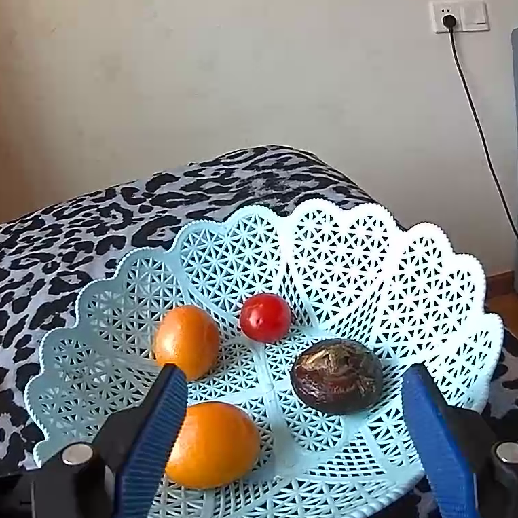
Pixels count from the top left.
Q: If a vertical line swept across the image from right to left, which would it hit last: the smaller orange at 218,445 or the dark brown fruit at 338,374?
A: the smaller orange
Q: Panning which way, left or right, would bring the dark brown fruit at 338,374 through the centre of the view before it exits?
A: right
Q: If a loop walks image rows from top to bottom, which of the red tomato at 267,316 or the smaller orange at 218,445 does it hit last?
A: the smaller orange
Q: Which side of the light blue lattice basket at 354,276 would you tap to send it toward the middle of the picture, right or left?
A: right
